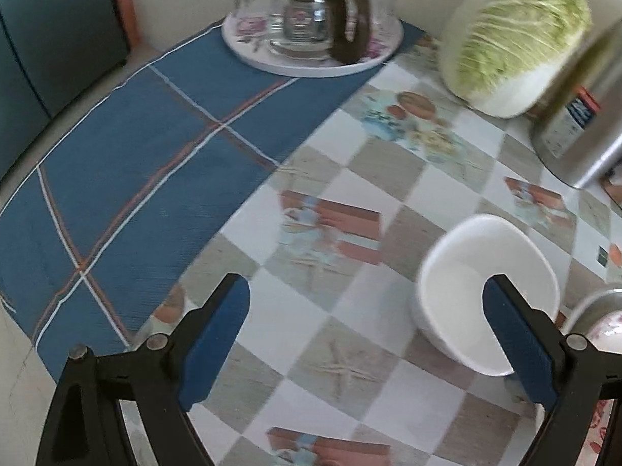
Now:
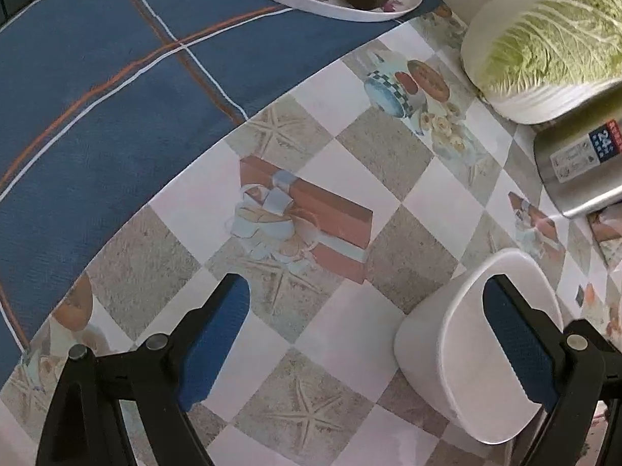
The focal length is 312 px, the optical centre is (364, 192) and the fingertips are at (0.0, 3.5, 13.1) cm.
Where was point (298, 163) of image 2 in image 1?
[320, 189]
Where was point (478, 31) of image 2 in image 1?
[445, 52]
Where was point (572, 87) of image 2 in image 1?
[532, 72]
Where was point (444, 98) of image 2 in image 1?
[432, 115]
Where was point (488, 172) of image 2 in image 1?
[480, 165]
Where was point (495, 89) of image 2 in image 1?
[472, 96]
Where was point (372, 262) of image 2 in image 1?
[384, 249]
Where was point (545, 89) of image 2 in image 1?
[511, 83]
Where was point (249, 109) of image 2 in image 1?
[279, 159]
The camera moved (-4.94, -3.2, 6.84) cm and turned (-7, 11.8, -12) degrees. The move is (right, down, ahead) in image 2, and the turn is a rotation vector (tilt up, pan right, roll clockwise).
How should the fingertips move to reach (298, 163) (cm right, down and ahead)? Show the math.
Match in image 1: (320, 189)
Lens distortion: small
Corrected for the turn = (320, 189) rotated by (7, -11.8, 12) degrees = (257, 133)
Parallax in x = 257 − 298 = -41 px
Pixels from centre = 257 − 364 = -107 px
Depth = (focal length × move right − pixels from centre × move ahead) ÷ parallax = (312 × (-4.94) − (-107) × 6.84) ÷ (-41) = (-1541.28 − (-731.88)) ÷ (-41) = -809.4 ÷ (-41) = 19.7 cm
Right of the camera = (x − centre x) × depth ÷ focal length = (298 − 364) × 19.7 ÷ 312 = -4.2 cm
Down from the camera = (y − centre y) × depth ÷ focal length = (163 − 192) × 19.7 ÷ 312 = -1.8 cm
From the fingertips = (right, down, depth) − fingertips = (-4.2, -1.8, 19.7) − (0.0, 3.5, 13.1) = (-4.2, -5.3, 6.6) cm
Would the fingertips close on that exact spot? no
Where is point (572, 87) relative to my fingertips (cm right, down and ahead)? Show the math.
Match in image 1: (532, 72)
Lens distortion: too large to triangulate
Estimated depth ≈ 23.7 cm
Right of the camera ≈ 20.0 cm
Down from the camera ≈ -10.1 cm
From the fingertips = (right, down, depth) − fingertips = (20.0, -10.1, 23.7) − (0.0, 3.5, 13.1) = (20.0, -13.6, 10.6) cm
Would the fingertips close on that exact spot? no
